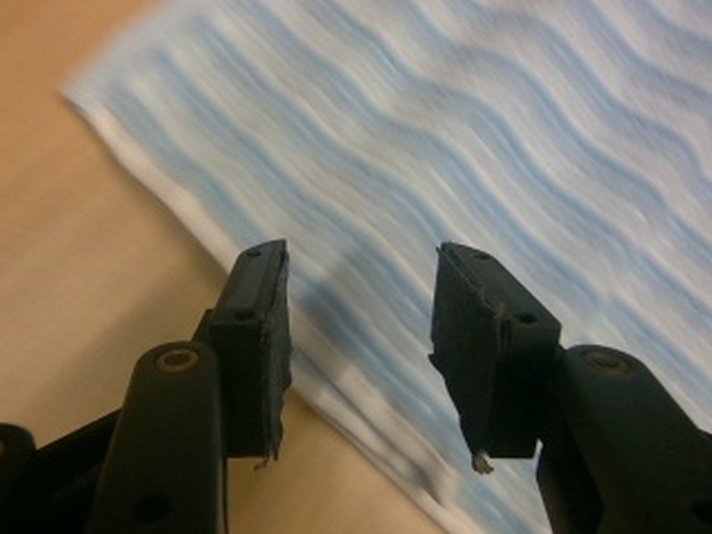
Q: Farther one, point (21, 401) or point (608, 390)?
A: Point (21, 401)
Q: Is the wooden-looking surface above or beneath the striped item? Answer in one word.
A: Beneath
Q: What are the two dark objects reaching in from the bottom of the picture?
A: They are the two fingers of a gripper.
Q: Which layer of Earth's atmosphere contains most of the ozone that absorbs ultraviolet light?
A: The stratosphere
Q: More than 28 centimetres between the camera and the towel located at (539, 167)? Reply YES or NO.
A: NO
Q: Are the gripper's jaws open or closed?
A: The gripper's jaws are open, with a gap between them.
